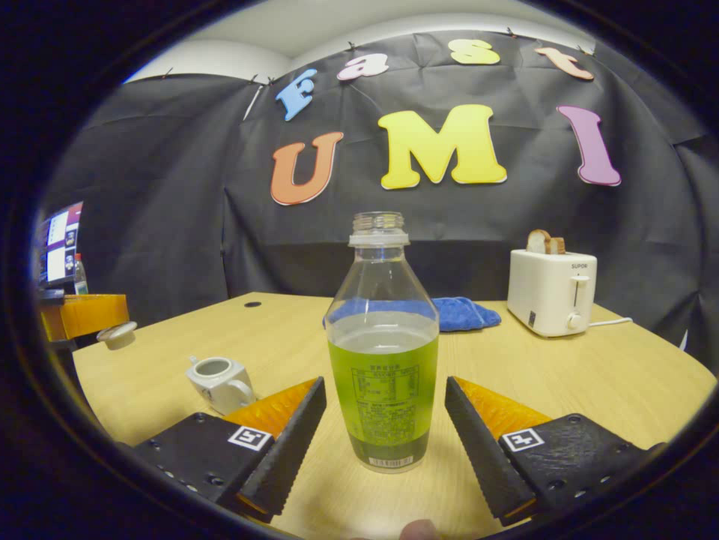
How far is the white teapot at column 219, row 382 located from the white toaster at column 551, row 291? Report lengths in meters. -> 0.472 m
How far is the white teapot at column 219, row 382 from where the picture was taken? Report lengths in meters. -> 0.168 m
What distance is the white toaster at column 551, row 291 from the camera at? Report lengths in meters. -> 0.301 m
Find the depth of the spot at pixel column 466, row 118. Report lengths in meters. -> 0.519 m
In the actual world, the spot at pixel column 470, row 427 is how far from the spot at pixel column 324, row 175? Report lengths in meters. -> 0.820 m
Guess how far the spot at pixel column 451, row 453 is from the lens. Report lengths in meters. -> 0.136 m
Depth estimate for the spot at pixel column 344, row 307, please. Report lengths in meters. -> 0.118 m
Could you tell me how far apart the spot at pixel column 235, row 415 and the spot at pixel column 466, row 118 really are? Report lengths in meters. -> 0.819 m
